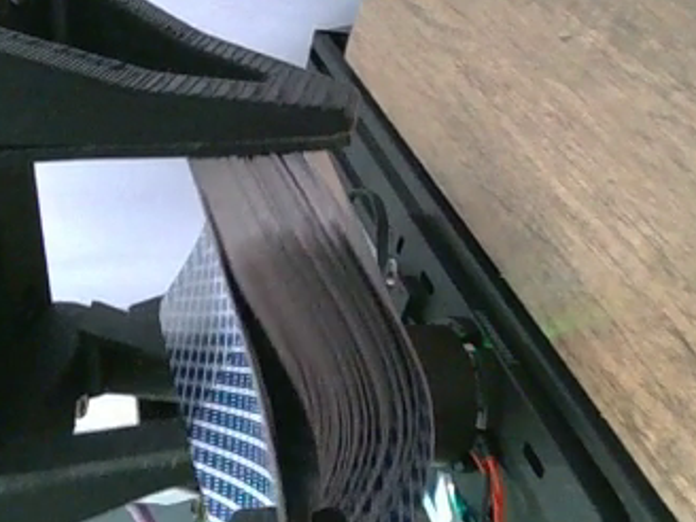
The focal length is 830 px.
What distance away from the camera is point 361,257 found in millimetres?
111

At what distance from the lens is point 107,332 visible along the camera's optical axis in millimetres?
188

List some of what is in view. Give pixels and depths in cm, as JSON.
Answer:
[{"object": "deck", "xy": [342, 340], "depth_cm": 10.8}, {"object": "outermost card", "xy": [223, 393], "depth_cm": 12.3}]

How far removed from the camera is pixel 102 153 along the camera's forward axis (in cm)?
11.9

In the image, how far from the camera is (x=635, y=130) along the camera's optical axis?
29.7cm

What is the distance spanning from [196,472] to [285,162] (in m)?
0.064

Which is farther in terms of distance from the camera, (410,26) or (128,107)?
(410,26)

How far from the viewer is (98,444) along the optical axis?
15.2cm

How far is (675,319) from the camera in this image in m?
0.279

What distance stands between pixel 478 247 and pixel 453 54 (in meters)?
0.097

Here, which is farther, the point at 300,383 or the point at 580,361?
the point at 580,361

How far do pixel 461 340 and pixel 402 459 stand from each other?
0.259m

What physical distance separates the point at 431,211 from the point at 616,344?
0.477 ft

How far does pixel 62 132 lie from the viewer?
0.378 ft

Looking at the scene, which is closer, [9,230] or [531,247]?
[9,230]

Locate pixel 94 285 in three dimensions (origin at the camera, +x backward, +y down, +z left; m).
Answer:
(-0.671, 0.020, 0.210)

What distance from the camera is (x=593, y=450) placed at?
314mm

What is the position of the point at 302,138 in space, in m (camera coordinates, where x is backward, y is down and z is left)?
(-0.125, -0.018, 0.007)
